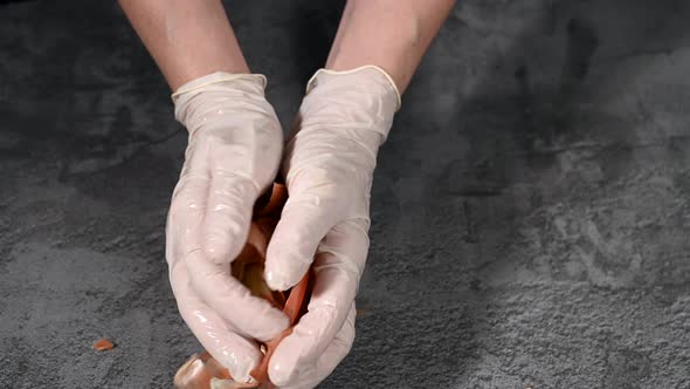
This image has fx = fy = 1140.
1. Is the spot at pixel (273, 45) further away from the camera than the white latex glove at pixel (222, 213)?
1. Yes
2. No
1
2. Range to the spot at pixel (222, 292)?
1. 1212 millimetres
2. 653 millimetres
2
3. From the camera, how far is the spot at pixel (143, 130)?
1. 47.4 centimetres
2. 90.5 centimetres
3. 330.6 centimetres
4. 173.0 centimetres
2
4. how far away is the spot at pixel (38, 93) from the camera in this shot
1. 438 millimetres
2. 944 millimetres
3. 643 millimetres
2
